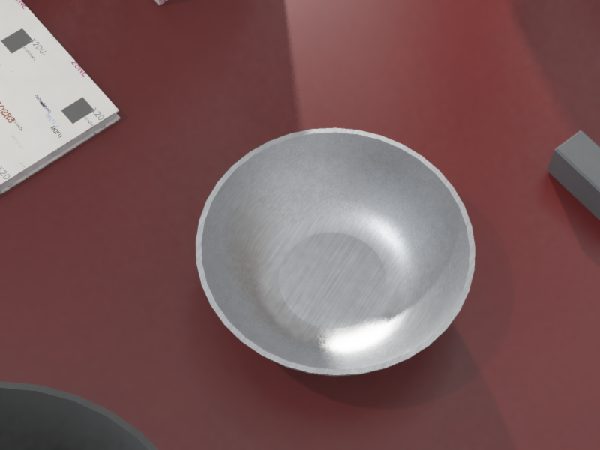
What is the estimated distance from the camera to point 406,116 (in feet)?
2.516

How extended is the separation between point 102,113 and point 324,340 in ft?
0.645

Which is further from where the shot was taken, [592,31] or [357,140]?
[592,31]

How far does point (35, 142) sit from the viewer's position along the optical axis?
0.742 m

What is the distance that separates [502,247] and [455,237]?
0.159ft

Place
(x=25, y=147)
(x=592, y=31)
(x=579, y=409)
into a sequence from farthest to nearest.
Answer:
1. (x=592, y=31)
2. (x=25, y=147)
3. (x=579, y=409)

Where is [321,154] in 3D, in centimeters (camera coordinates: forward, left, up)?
(71.5, -1.2, 4.0)

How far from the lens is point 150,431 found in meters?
0.666

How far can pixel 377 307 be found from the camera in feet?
2.295

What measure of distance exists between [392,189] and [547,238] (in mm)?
96

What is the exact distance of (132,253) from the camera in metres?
0.718

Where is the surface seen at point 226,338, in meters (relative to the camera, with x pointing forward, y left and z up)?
(0.693, 0.040, -0.063)

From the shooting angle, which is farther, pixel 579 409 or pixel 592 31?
pixel 592 31

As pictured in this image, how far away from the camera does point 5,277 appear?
709 millimetres

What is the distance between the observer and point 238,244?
703mm

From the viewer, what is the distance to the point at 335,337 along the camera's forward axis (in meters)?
0.690

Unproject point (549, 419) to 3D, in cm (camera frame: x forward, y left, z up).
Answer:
(67.3, -13.4, -10.4)

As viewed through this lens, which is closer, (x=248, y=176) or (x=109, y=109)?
(x=248, y=176)

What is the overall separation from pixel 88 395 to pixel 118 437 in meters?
0.116

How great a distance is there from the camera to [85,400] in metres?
0.552

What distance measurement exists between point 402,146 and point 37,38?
24.4cm

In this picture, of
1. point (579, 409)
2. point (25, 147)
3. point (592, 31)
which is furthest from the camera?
point (592, 31)

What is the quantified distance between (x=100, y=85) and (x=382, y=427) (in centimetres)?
27.7
